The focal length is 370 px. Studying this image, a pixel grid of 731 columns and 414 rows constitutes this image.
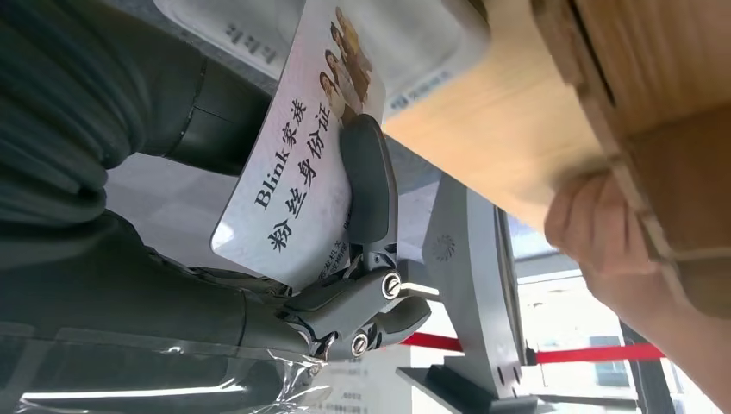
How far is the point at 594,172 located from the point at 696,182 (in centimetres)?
19.2

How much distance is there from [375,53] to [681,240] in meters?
0.141

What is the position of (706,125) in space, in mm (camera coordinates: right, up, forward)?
(128, 32, 137)

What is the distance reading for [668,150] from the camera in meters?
0.144

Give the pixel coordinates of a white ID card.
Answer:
(296, 142)

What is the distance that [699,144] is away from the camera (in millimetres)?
137

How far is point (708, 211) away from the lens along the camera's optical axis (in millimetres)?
129

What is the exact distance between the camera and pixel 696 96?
0.442 feet

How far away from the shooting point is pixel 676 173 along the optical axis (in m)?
0.140

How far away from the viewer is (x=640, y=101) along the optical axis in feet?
0.467

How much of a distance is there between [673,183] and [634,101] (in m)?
0.035

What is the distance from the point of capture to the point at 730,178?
0.127 m

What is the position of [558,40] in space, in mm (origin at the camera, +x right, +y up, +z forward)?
(48, 43, 91)

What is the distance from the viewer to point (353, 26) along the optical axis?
149 mm
